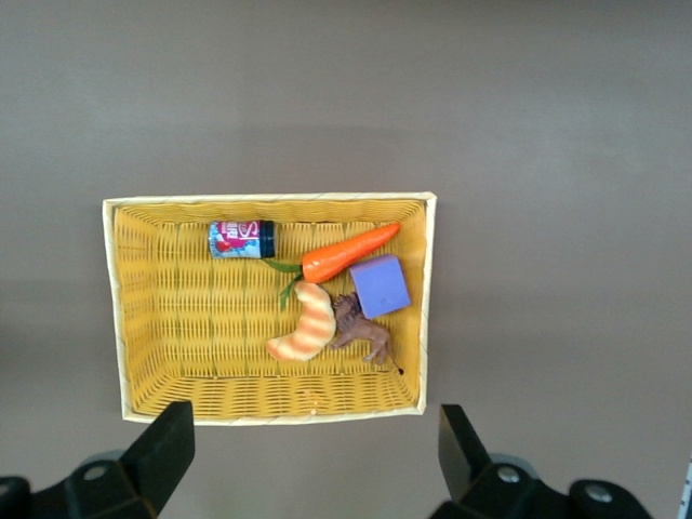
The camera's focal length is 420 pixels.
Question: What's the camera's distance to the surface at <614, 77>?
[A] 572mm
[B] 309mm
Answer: [A] 572mm

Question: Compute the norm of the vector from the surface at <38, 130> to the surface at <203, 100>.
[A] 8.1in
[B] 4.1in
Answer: [A] 8.1in

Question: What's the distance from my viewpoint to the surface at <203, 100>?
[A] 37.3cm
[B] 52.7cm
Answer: [B] 52.7cm

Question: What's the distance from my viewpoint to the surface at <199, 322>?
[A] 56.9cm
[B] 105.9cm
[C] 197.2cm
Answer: [A] 56.9cm

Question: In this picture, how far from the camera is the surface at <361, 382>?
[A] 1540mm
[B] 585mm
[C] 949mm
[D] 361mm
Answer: [B] 585mm

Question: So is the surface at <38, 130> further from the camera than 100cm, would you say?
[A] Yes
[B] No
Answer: [B] No

